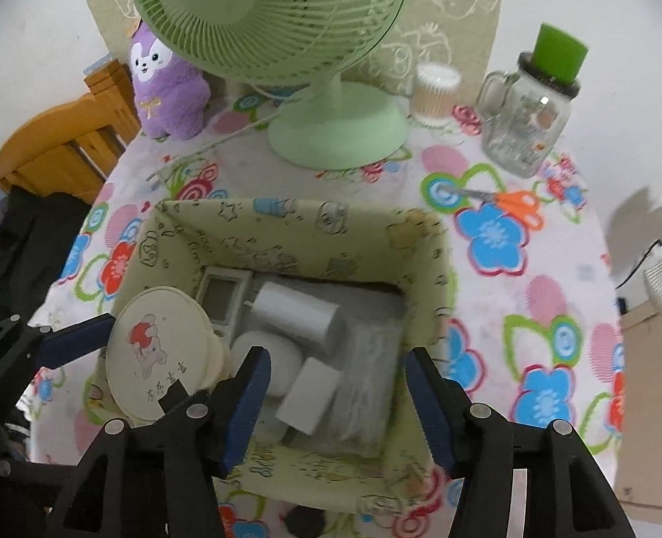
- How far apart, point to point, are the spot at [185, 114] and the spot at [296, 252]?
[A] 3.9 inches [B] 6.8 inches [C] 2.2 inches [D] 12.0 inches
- [D] 12.0 inches
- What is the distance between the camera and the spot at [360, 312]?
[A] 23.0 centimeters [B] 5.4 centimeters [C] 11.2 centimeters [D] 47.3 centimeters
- [A] 23.0 centimeters
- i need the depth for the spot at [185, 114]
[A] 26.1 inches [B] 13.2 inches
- [B] 13.2 inches
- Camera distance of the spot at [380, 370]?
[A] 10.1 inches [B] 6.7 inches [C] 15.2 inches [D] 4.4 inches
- [B] 6.7 inches
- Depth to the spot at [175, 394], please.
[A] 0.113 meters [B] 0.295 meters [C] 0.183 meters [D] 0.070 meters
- [A] 0.113 meters
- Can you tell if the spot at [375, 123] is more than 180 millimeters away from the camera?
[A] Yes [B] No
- [A] Yes
